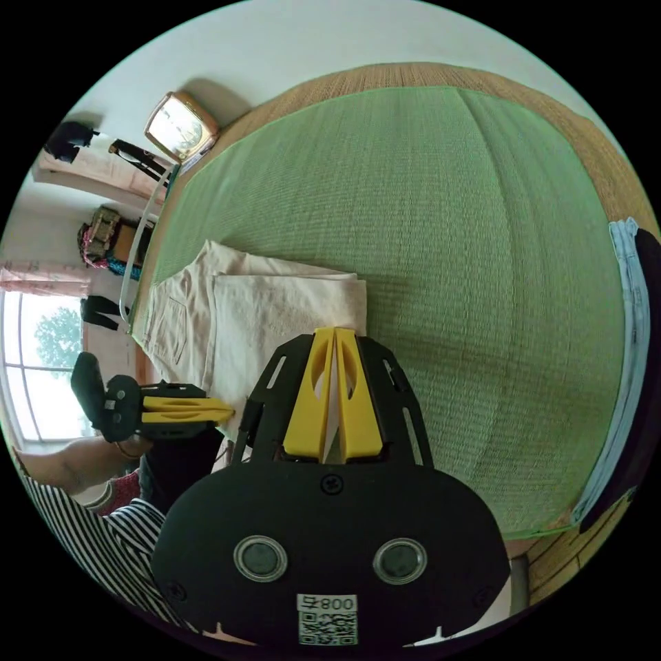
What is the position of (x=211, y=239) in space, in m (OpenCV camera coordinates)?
(-0.326, -0.264, 0.423)

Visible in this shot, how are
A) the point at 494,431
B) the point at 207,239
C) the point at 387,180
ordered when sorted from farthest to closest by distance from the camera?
1. the point at 207,239
2. the point at 387,180
3. the point at 494,431

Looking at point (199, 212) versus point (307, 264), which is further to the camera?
point (199, 212)

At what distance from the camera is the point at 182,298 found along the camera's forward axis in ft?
1.395

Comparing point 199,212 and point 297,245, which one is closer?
point 297,245

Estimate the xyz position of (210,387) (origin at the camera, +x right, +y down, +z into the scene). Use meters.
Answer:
(-0.246, 0.102, 0.340)

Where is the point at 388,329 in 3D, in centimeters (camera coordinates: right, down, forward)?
(6.8, -0.9, 22.2)

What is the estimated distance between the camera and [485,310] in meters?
0.175

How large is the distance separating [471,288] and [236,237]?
450 millimetres

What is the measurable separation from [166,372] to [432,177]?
0.742 m

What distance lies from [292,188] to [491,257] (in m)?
0.364

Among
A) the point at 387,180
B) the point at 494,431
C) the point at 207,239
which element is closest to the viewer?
the point at 494,431

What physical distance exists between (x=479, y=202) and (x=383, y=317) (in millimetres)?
219

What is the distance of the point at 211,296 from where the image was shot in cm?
34.8

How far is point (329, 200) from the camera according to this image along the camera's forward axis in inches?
10.79

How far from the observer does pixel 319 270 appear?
249mm

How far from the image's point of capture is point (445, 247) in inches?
7.85

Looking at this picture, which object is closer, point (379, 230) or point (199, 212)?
point (379, 230)

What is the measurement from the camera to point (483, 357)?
0.173 m

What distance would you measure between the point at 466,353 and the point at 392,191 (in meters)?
0.247

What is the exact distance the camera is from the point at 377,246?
0.778ft

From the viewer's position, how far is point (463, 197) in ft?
0.611

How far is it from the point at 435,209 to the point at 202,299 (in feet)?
1.541
